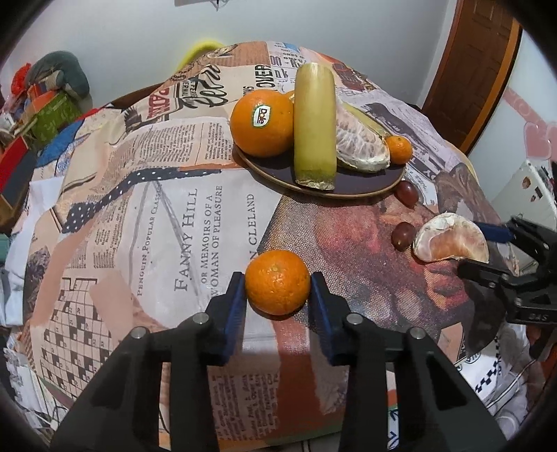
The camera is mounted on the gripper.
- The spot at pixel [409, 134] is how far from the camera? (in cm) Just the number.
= 27.5
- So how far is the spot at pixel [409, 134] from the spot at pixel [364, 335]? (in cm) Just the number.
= 33.2
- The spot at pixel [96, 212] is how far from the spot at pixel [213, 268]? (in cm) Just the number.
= 14.1
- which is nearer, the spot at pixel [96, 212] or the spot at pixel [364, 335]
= spot at pixel [364, 335]
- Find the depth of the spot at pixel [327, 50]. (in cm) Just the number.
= 116.8
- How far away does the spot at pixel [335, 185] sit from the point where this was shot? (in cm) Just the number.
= 18.0
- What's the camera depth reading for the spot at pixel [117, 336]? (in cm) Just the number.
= 9.7
